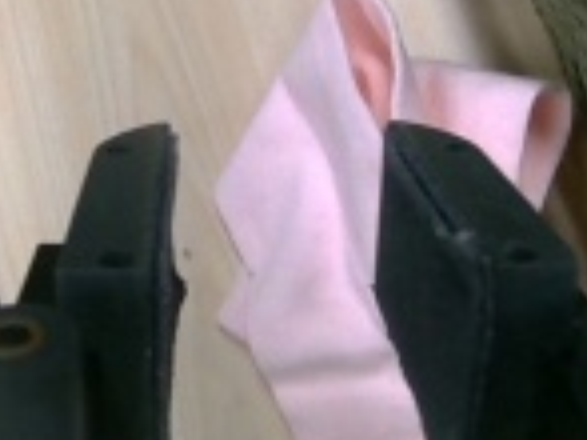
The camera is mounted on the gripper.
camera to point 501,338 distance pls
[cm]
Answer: roughly 7.7cm
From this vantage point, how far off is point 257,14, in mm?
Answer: roughly 284mm
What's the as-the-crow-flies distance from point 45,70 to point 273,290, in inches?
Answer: roughly 4.4in
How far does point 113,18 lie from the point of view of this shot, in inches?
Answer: roughly 11.5in
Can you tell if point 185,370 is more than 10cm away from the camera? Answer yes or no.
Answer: yes
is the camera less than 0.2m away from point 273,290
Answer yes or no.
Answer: no
